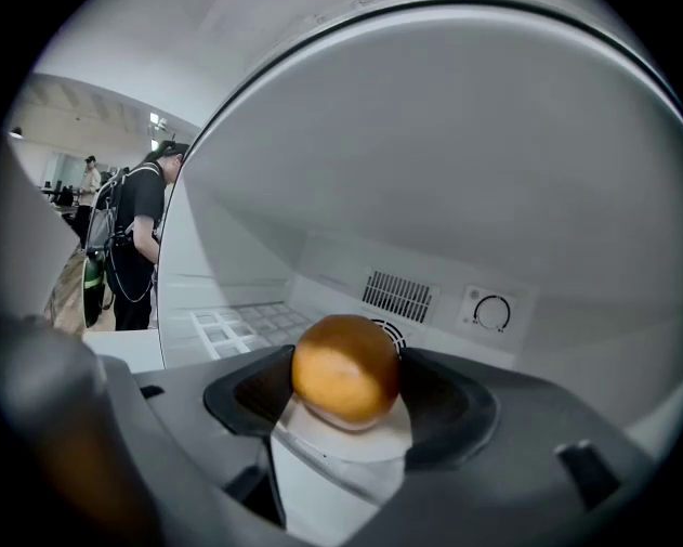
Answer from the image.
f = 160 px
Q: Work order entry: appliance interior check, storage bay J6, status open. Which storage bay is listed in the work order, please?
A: Bay J6
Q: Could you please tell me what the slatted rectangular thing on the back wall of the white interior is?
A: A vent grille
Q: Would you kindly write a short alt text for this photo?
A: Wide-angle view of a gripper holding a round orange-brown item inside a white compartment.
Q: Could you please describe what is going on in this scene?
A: A gripper with dark fingertips is holding a rounded orange-brown item inside a white compartment that has a vent and a dial on its back wall. On the left, a person in dark clothes wearing a pack on their back stands outside the compartment. Another person is visible further back in the room.
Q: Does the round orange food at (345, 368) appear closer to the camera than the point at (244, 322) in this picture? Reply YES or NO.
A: YES
